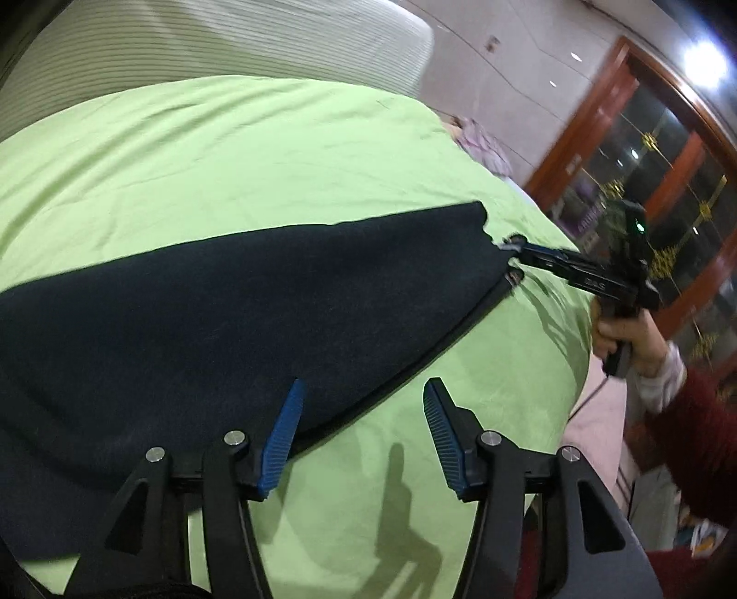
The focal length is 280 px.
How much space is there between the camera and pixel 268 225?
24.2 cm

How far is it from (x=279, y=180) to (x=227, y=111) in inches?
6.69

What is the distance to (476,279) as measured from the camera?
25.6 cm

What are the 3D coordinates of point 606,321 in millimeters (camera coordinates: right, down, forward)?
(239, 12, 204)

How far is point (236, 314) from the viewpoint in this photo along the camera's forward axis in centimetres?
15.6

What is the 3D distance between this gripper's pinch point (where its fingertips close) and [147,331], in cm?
13.0

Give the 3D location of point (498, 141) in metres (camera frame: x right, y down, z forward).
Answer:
(0.892, -1.124, 1.508)

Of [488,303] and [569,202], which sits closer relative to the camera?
[488,303]

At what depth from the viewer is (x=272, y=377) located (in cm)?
15.1

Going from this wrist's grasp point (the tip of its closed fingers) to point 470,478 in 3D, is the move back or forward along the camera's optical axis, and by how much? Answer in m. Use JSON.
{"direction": "back", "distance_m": 0.065}

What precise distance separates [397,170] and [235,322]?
0.339m

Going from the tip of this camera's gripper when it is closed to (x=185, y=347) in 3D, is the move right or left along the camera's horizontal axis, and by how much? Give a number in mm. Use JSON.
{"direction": "left", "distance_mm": 103}

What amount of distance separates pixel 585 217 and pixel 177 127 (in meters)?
2.532

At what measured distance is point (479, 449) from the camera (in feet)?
0.242

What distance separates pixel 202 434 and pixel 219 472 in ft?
0.250

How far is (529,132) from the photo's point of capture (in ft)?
4.545

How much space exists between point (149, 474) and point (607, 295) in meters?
0.341

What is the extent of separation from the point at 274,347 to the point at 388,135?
457mm

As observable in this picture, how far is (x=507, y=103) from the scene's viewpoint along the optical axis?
130.1cm

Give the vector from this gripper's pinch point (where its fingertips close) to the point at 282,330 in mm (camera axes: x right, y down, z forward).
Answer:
(-50, -22, 34)

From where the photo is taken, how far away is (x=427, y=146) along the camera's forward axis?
20.08 inches

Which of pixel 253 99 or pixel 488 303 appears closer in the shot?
pixel 488 303

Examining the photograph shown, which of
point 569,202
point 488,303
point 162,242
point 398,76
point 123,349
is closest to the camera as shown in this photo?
point 123,349

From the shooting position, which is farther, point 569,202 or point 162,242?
point 569,202

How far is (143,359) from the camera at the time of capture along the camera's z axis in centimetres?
12.3

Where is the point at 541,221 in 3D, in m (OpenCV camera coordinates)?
(0.404, -0.200, 0.535)

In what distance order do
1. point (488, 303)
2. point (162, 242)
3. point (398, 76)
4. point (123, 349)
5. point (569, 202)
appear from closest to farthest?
1. point (123, 349)
2. point (162, 242)
3. point (488, 303)
4. point (398, 76)
5. point (569, 202)
